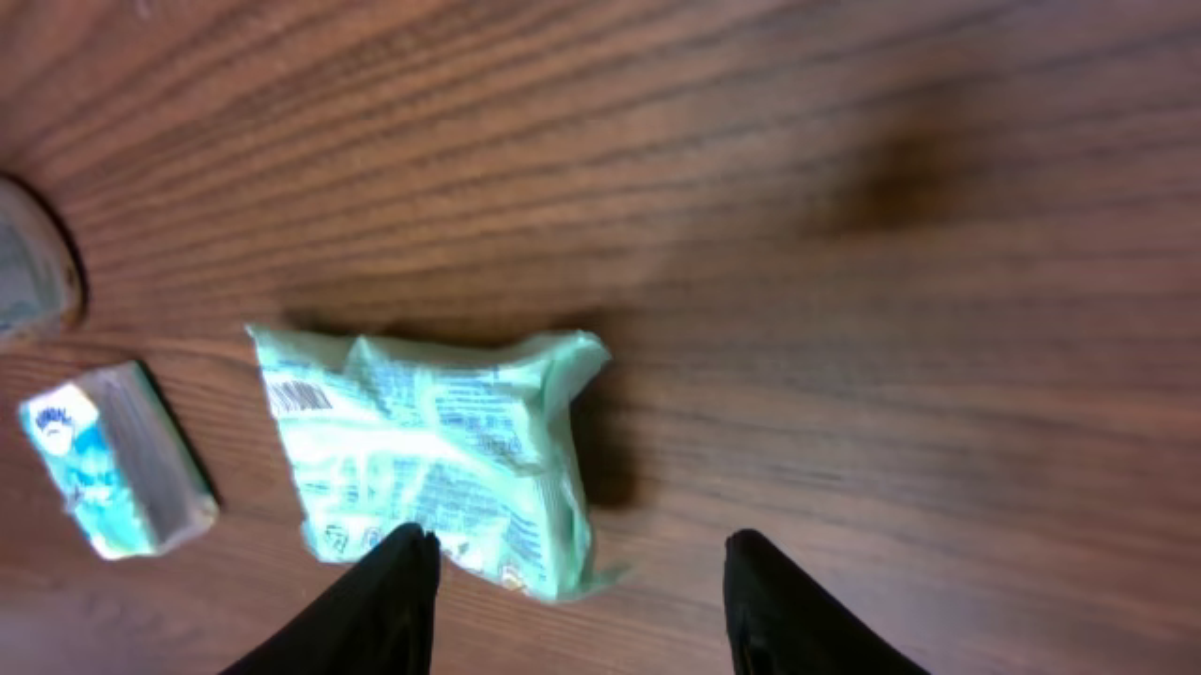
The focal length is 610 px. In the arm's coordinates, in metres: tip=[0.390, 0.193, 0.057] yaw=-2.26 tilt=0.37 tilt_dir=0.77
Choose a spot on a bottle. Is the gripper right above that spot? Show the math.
Bottle: pixel (40, 272)
Spot straight below the gripper: (692, 381)
Offset right in the picture: about -0.239 m
Offset up in the picture: about 0.005 m
Picture right, in the arm's axes = (cos(yaw), sin(yaw)) = (cos(-2.26), sin(-2.26)) = (-0.636, -0.772)
Picture up, in the arm's axes = (-sin(yaw), cos(yaw)) = (0.772, -0.636)
Move = offset right * picture right + offset up * picture up = -0.239 * (-0.636, -0.772) + 0.005 * (0.772, -0.636) = (0.156, 0.181) m
Target = tip + move = (0.390, 0.193) + (0.156, 0.181) = (0.546, 0.374) m
Length of the move = sqrt(0.156^2 + 0.181^2) = 0.239 m
Lined up (within 0.02 m)? 0.239 >= 0.02, so no
